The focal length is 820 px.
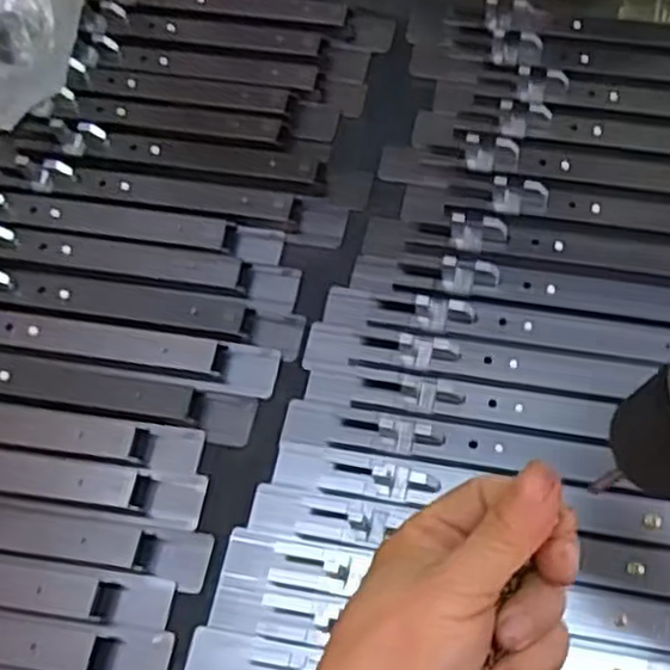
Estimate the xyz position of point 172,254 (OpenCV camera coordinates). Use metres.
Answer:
(-0.080, -0.040, 0.435)

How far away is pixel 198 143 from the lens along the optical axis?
470 millimetres

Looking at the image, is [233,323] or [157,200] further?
[157,200]

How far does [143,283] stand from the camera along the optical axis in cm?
42.7

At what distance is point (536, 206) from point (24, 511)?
0.925ft

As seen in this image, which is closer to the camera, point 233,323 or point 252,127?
point 233,323

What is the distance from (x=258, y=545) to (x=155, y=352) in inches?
4.16

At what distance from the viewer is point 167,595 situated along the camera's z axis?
358 millimetres

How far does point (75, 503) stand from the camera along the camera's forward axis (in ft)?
1.247

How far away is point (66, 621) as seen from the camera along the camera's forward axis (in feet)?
1.154

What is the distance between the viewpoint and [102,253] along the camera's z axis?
0.440 meters

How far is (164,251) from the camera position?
0.437 metres

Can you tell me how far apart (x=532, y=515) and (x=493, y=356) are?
135 mm

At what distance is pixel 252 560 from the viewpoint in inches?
14.38

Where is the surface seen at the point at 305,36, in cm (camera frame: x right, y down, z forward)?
(-1.5, -17.8, 50.1)

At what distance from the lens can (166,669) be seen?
1.133 feet

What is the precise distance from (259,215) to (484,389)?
156 millimetres

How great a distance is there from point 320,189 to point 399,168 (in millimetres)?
45

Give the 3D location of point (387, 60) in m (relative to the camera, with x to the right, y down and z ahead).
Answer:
(0.034, -0.164, 0.494)

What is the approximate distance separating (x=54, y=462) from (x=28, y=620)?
0.231ft
